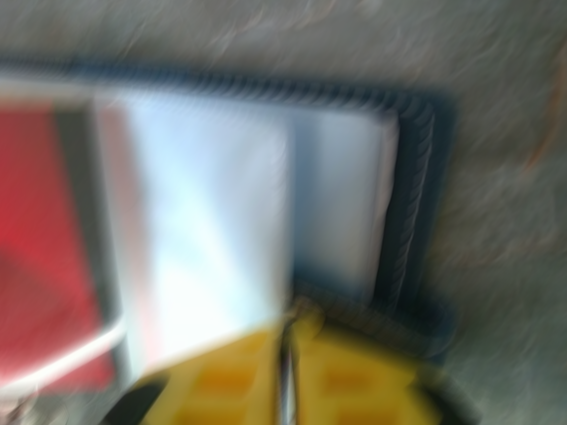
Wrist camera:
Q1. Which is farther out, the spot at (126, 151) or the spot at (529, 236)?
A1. Looks like the spot at (126, 151).

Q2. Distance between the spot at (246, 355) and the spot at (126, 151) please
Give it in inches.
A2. They're about 2.4 inches apart.

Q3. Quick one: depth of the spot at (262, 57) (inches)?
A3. Somewhere near 2.9 inches.

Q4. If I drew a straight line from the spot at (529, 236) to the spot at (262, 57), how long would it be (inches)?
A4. They're about 2.5 inches apart.

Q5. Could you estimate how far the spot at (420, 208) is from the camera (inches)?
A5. I'd say 2.5 inches.

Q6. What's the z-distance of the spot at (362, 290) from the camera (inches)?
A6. Maybe 2.9 inches.

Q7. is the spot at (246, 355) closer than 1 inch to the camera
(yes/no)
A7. no

